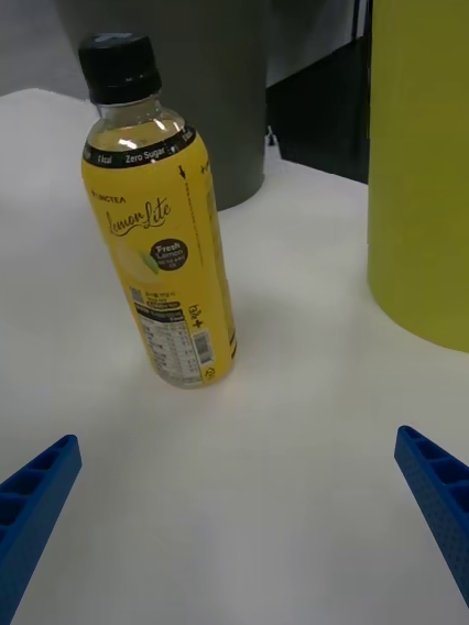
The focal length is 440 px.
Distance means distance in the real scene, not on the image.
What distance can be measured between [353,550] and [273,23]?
114.39 inches

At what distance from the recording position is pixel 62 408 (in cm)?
30.0

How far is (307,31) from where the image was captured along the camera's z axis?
2.771 metres

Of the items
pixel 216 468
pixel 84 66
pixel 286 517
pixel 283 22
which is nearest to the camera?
pixel 84 66

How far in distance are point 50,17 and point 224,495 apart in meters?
1.899

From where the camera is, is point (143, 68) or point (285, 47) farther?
point (285, 47)

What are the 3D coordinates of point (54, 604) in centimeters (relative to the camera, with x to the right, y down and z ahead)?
(-9.0, 14.6, 21.2)

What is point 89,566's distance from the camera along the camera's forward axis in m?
0.224

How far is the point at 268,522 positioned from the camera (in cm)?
23.3

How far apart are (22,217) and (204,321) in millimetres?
342

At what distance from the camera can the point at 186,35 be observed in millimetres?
329

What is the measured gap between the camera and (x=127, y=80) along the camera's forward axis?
18.0cm

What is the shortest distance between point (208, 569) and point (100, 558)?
58 millimetres

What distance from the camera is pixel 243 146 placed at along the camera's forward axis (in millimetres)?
425

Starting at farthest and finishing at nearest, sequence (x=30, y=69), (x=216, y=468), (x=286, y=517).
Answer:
(x=30, y=69), (x=216, y=468), (x=286, y=517)

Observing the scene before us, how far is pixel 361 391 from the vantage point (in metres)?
0.286

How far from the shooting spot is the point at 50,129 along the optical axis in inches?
26.52

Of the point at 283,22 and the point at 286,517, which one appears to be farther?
the point at 283,22

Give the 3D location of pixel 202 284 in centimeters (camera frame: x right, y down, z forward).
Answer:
(-1.8, -1.6, 24.2)

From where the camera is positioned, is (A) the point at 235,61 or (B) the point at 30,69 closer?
(A) the point at 235,61

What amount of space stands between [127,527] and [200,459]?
5.5 cm

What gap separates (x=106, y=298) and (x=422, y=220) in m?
0.259

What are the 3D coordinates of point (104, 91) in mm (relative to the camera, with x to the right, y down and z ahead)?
(-55, -93, 182)
